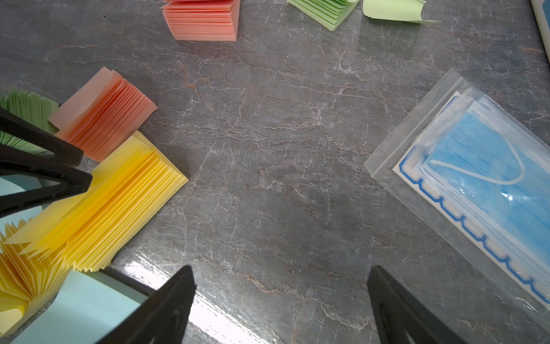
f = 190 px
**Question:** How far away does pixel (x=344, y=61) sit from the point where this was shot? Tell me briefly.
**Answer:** 24.4 centimetres.

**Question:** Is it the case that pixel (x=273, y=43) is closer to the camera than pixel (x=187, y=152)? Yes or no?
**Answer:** No.

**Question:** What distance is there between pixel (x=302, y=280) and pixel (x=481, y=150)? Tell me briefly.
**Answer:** Approximately 21.8 centimetres.

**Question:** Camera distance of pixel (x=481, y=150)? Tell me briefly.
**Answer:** 19.8 centimetres from the camera.

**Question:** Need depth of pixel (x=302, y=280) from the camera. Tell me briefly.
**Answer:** Looks like 17.9 centimetres.

